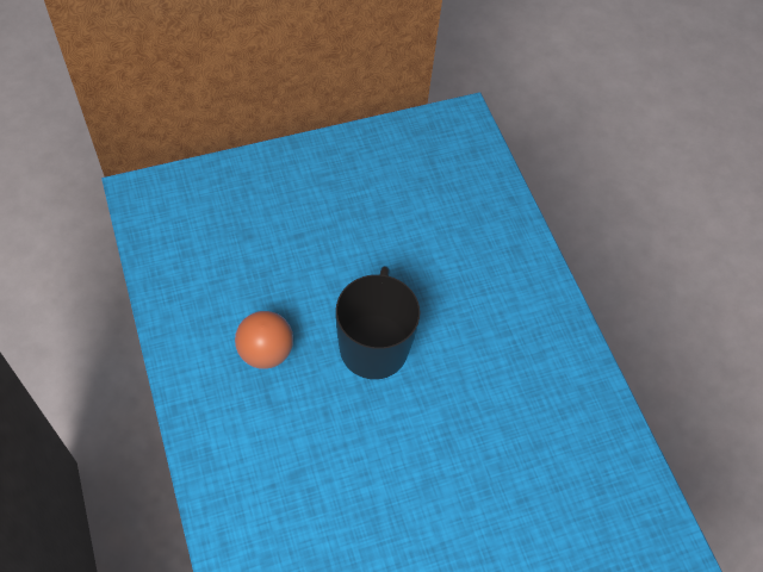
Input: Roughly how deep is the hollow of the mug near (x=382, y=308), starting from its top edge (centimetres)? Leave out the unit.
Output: 8.5
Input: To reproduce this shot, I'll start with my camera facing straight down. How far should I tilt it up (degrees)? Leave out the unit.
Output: 30
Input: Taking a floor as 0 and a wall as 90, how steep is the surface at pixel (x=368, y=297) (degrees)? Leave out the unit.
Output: 87
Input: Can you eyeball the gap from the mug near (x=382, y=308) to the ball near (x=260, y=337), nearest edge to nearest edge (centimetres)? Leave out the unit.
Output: 5.0
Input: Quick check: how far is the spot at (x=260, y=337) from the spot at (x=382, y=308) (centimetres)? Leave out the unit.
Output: 15.6
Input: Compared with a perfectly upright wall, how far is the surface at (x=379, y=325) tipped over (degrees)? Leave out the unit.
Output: 90
